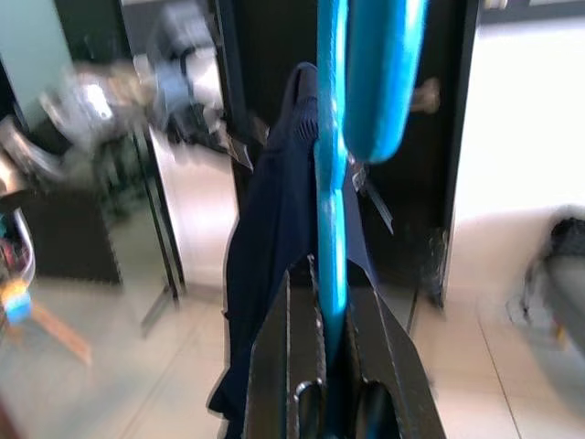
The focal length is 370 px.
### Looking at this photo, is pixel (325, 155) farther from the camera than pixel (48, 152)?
no

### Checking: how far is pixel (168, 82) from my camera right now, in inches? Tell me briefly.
I'd say 14.8 inches.

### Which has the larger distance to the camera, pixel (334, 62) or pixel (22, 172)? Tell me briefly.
Pixel (22, 172).

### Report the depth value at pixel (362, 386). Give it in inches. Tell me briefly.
Around 2.5 inches.

